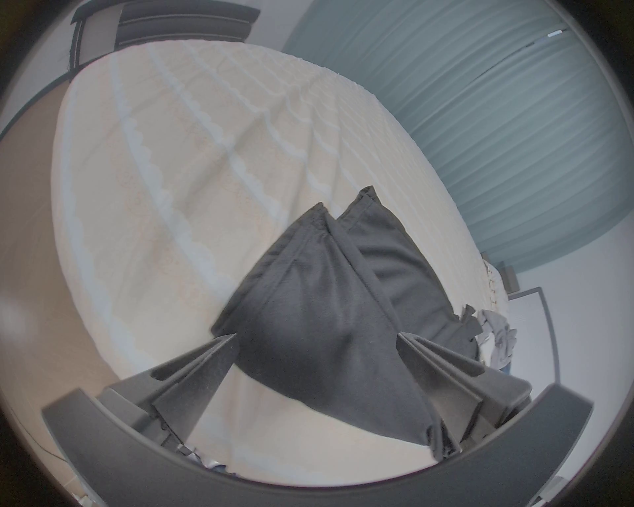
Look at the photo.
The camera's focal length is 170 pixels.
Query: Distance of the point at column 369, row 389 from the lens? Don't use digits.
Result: one hundred thirty-five millimetres
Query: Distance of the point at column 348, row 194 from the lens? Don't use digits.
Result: two hundred twenty-five millimetres
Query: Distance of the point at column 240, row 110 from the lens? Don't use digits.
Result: one hundred sixty-nine millimetres
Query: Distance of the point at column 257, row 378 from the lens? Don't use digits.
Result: one hundred two millimetres
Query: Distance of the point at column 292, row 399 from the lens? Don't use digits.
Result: one hundred seven millimetres
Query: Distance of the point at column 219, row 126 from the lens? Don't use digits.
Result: one hundred forty-four millimetres
